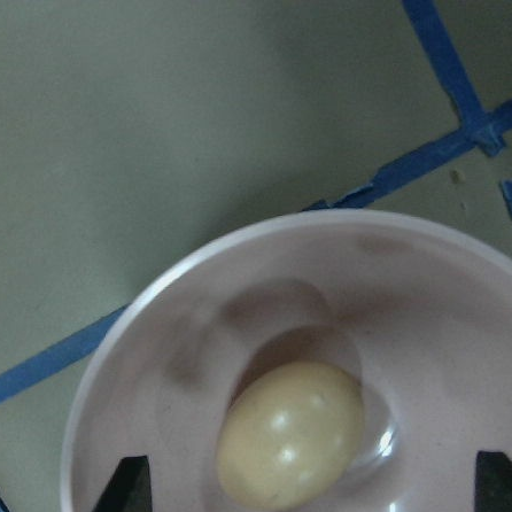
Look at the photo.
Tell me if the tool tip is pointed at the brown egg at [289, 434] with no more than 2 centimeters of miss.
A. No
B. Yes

B

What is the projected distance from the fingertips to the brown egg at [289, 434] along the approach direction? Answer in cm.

1.4 centimeters.

